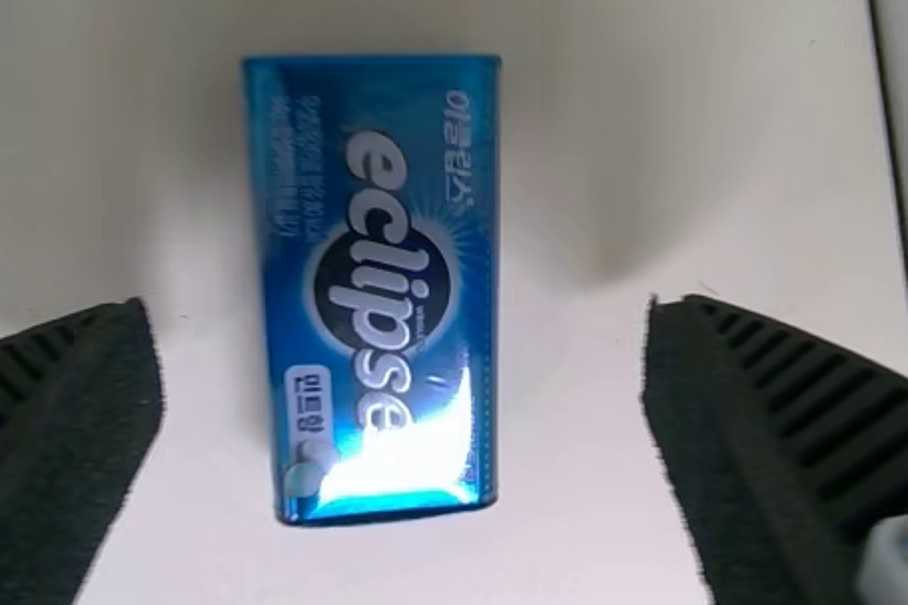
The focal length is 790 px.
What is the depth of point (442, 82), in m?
0.11
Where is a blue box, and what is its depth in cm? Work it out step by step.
Location: (370, 150)
Endpoints: (371, 58), (379, 517)
Size in pixels = sqrt((379 - 371)**2 + (517 - 58)**2) = 459 px
Physical size ~ 7.3 cm
Depth = focal length * physical size / size in pixels = 790 * 7.3 / 459 = 12.6 cm
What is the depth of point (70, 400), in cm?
9.3
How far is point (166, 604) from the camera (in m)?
0.15
